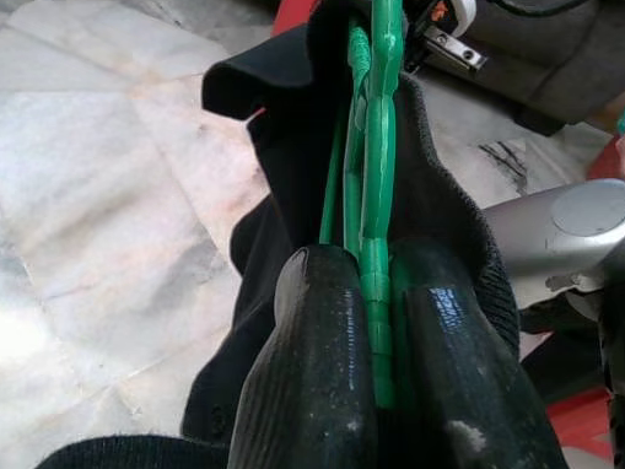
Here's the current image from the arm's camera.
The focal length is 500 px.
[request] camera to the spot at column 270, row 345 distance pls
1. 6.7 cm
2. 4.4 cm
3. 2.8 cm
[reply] 1
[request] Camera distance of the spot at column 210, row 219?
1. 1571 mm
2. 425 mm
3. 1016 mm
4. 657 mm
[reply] 3
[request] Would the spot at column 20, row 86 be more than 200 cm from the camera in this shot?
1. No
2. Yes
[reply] 1
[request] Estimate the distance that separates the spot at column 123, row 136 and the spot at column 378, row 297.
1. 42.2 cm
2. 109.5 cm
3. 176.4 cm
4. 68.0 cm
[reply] 2
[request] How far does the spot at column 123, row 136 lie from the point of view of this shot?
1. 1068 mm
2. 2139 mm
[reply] 1
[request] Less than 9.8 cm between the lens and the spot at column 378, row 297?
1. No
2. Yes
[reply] 2
